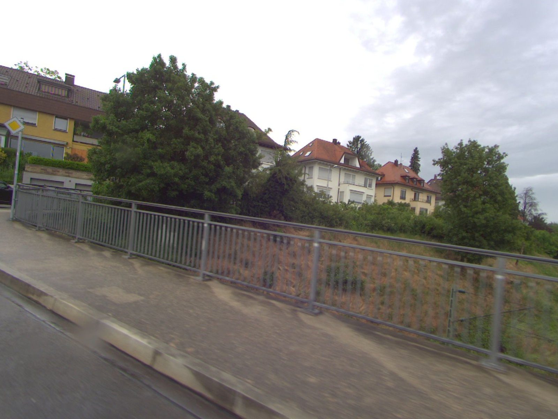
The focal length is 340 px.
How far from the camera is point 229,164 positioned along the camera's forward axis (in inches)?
842

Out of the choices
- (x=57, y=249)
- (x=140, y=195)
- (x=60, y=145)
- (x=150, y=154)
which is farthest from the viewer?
(x=60, y=145)

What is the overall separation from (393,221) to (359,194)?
25129 mm

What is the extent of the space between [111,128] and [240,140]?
20.2 ft

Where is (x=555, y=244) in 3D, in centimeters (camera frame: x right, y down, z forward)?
(4673, 569, 5622)

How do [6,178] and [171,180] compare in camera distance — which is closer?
[171,180]

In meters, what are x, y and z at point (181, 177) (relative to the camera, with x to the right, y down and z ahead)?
(-4.74, -1.49, 17.03)

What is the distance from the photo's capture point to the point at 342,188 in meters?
57.4

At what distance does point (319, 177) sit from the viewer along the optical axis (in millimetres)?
55721

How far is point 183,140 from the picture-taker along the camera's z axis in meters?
17.2

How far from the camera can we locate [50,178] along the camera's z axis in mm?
30131

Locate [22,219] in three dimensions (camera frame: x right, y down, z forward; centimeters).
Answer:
(-803, 31, 1109)

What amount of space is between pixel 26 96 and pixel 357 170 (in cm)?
4574

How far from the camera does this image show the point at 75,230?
897 centimetres

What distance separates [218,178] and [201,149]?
1.79 meters

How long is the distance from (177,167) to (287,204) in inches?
419

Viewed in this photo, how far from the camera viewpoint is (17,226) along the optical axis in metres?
10.9

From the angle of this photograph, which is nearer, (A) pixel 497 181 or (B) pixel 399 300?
(B) pixel 399 300

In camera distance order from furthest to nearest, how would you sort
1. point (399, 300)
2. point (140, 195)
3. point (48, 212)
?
point (399, 300) → point (140, 195) → point (48, 212)

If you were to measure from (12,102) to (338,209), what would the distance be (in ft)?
104

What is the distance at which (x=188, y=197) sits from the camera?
18.7 m

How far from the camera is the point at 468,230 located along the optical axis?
104ft
